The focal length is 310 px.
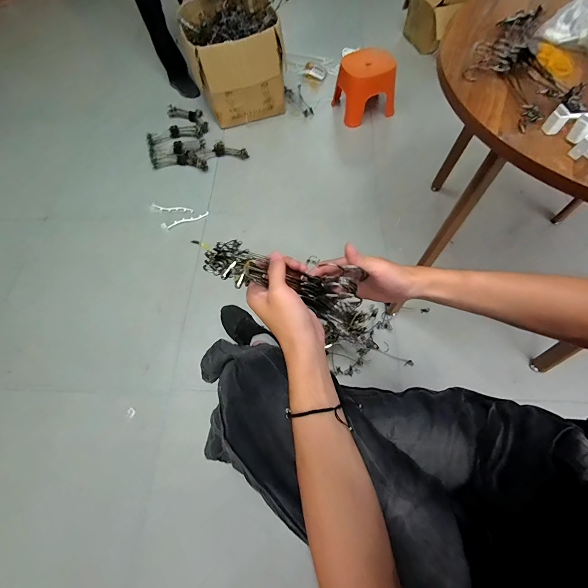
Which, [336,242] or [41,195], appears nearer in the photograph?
[336,242]

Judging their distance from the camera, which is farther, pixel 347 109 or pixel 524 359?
pixel 347 109

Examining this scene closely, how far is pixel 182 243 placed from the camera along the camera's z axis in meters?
1.29

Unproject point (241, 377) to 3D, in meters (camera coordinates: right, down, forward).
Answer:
(-0.066, 0.106, 0.388)

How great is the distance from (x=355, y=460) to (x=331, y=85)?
184.4 centimetres

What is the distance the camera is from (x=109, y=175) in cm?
158.6

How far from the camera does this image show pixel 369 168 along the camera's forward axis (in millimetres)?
1428

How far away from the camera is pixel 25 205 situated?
1.41m

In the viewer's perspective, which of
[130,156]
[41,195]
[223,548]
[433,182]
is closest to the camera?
[223,548]

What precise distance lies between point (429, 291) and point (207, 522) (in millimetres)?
1223

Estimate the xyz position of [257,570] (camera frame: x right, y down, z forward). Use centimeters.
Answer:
(-13.5, 102.2, 113.8)

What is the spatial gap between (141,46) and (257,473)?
2.27 meters

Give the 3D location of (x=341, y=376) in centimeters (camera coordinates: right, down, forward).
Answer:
(15.7, 27.1, 101.6)

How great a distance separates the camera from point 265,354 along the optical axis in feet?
1.37

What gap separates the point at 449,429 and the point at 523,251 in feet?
4.16

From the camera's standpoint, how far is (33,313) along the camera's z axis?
4.201 feet

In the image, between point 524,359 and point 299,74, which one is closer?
point 524,359

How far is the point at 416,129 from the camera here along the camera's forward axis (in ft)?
5.32

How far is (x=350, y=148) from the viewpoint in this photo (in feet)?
4.97

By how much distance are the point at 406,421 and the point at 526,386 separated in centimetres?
72.9

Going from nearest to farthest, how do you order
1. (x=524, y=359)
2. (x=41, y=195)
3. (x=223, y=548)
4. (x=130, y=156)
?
(x=524, y=359) → (x=223, y=548) → (x=41, y=195) → (x=130, y=156)

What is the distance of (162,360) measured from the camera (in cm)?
107.4

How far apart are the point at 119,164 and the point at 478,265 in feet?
6.24
